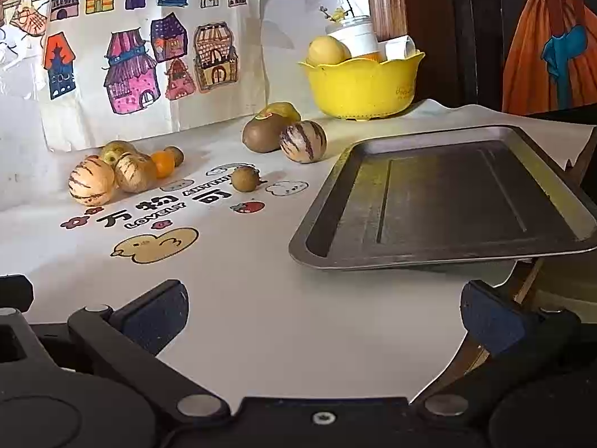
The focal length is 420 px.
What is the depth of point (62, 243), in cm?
32.0
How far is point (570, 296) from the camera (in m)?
0.60
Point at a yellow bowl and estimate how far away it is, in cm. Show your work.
Position in the image: (358, 87)
Edges: (312, 92), (414, 83)
Size in pixels = √((414 − 312)² + (92 − 83)²) = 102 px
Actual size ≈ 16.4 cm
Distance from the camera = focal length × actual size ÷ size in pixels = 420 × 16.4 ÷ 102 = 67.5 cm
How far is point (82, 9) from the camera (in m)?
0.44
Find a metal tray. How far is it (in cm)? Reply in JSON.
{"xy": [477, 194], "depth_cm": 33.4}
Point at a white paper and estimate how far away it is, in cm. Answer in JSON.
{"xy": [108, 104], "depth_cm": 49.2}
